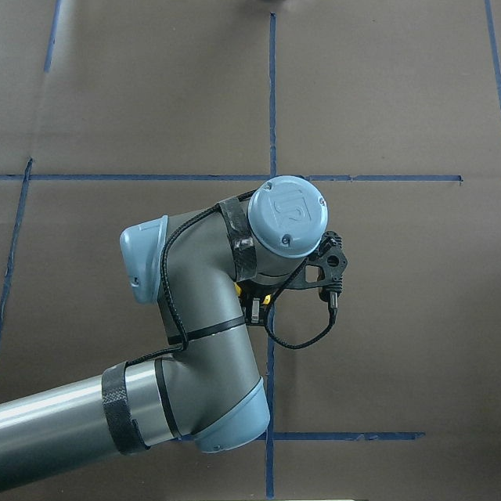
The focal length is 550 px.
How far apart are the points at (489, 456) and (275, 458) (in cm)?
29.4
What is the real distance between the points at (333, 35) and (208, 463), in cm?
75.2
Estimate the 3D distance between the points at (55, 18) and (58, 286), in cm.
51.6
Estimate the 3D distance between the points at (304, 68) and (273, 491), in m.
0.691
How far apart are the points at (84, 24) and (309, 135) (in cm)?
46.2
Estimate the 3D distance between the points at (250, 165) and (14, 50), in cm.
48.8
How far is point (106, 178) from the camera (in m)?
0.896
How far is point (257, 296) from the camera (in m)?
0.676
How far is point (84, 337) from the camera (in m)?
0.800
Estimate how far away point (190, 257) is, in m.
0.495
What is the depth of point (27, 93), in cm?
94.8
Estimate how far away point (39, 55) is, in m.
0.980
